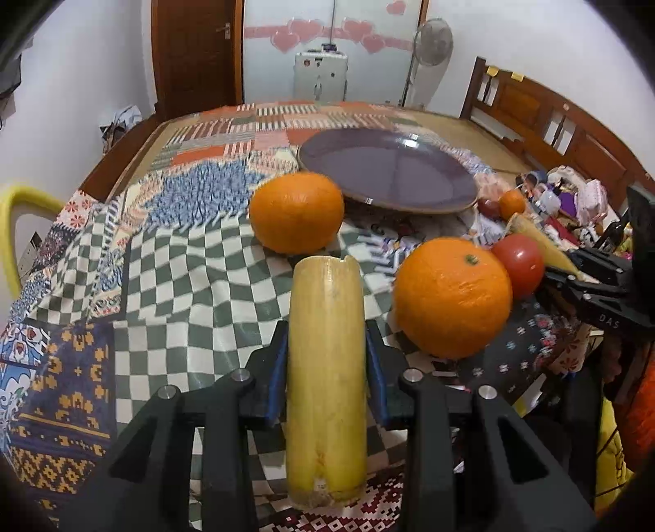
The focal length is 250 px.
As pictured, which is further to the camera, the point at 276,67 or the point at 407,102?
the point at 407,102

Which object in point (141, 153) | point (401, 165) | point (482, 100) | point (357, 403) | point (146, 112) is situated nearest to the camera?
point (357, 403)

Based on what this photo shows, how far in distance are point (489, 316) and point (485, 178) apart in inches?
9.36

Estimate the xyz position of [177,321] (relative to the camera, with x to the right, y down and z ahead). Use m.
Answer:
(-0.088, 0.034, 0.125)

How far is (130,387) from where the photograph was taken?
96 millimetres

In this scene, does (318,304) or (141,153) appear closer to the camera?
(318,304)

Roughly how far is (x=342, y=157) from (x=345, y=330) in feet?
0.72

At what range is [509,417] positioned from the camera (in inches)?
1.90

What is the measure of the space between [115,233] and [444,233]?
327mm

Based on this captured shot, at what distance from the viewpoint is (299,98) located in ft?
4.92

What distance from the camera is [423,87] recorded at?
5.446ft

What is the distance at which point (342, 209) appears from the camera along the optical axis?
0.17 m

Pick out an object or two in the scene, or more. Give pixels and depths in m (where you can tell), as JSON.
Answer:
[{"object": "wooden bench", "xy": [545, 119]}, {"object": "red tomato", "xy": [518, 266], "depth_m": 0.132}, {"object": "purple plate", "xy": [385, 168], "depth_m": 0.258}]

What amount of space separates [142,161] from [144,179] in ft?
2.09

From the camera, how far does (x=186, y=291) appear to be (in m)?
0.15

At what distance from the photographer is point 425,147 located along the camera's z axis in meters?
0.29

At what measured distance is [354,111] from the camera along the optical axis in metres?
1.05

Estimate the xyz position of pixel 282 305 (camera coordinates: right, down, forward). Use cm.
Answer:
(-2.8, 2.4, 14.8)
